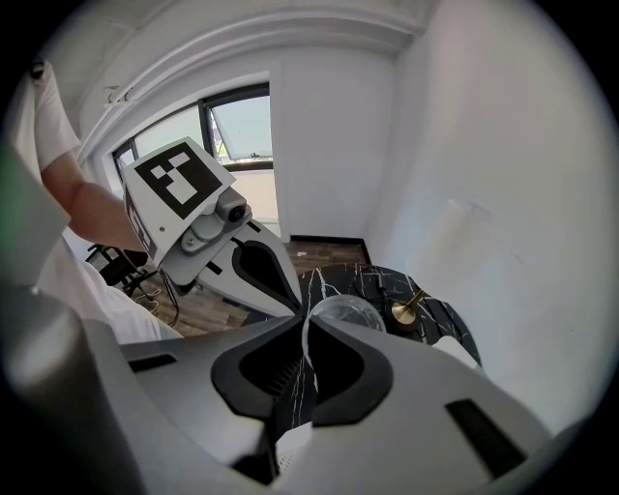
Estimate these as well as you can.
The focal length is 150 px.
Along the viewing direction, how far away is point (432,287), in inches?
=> 9.3 in
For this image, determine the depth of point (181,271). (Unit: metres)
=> 0.091 m
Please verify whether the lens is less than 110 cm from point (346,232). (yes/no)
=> no
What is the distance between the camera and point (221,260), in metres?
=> 0.119 m
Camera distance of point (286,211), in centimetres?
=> 169.8 cm
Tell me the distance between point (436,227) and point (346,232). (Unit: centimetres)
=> 160.4 cm
